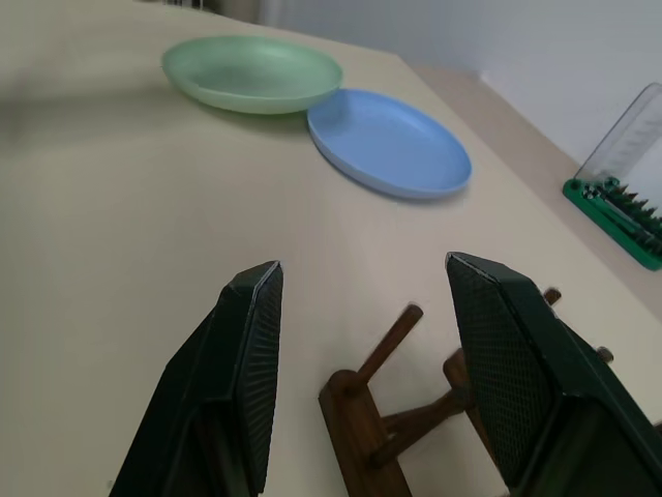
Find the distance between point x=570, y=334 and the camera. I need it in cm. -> 6.6 cm
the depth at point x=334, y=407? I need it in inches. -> 8.6 in
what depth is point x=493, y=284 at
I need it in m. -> 0.076 m
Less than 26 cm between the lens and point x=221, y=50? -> no
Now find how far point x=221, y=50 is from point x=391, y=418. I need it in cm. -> 45.2 cm
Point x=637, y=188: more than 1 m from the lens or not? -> no
